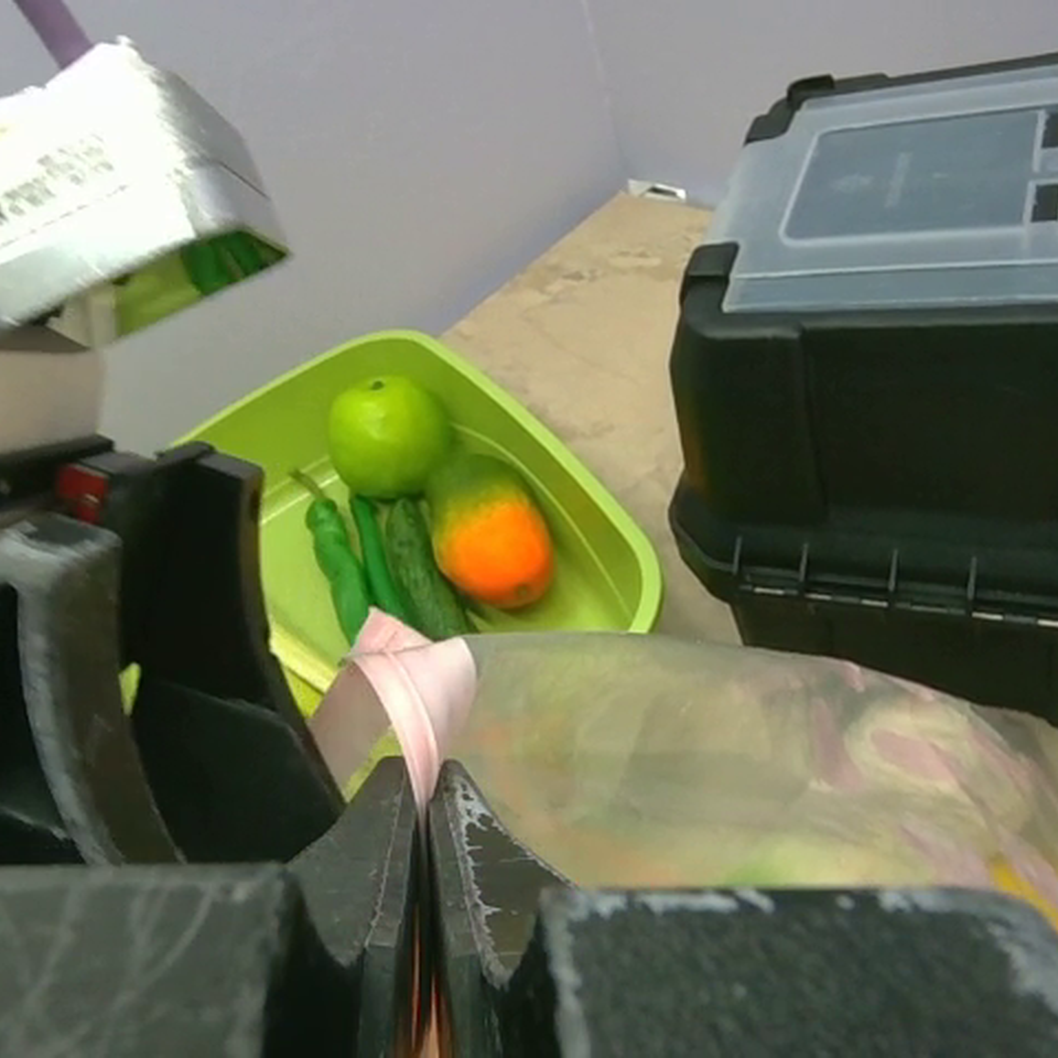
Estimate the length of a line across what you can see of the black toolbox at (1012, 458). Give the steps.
Actual size ~ 25.0 cm
Opposite edges: (1012, 65), (1012, 706)
Size in the image = 706 - 65 = 641 px
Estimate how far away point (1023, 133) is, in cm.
32.9
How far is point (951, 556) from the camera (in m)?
0.327
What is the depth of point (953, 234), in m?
0.306
